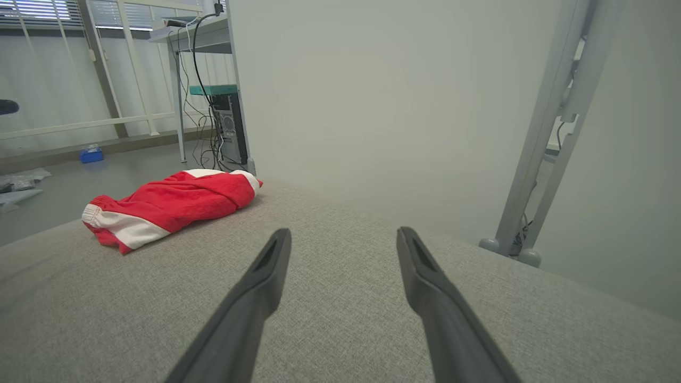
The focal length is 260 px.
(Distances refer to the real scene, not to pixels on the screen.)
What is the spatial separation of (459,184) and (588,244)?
0.794 ft

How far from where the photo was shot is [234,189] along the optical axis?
354mm

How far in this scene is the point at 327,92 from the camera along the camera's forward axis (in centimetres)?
71.3

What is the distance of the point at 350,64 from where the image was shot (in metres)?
0.634

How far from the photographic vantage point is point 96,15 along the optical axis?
1699mm

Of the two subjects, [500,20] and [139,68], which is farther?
[139,68]

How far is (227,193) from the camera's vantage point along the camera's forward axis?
347 millimetres

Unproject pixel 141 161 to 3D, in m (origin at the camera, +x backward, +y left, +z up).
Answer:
(-1.792, 1.378, 0.354)

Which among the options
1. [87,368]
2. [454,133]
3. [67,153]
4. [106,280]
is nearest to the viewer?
[87,368]

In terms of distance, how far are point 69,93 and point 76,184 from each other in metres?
0.830

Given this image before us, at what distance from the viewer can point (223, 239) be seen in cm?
29.9

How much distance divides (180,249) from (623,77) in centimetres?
62.6

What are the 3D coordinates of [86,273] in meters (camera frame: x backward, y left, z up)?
(-0.250, 0.250, -0.060)

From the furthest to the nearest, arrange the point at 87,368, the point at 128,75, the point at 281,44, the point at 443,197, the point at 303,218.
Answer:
the point at 128,75 → the point at 281,44 → the point at 443,197 → the point at 303,218 → the point at 87,368

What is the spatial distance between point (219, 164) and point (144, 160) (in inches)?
23.69

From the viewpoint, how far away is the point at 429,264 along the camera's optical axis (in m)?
0.084

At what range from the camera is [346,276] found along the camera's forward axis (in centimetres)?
24.0

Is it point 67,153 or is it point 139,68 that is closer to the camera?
point 67,153

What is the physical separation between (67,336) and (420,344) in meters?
0.260

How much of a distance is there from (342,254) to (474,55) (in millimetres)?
444

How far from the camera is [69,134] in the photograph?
1766mm

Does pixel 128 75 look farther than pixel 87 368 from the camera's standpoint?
Yes

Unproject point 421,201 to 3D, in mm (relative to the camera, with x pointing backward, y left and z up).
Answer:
(-633, -195, 27)
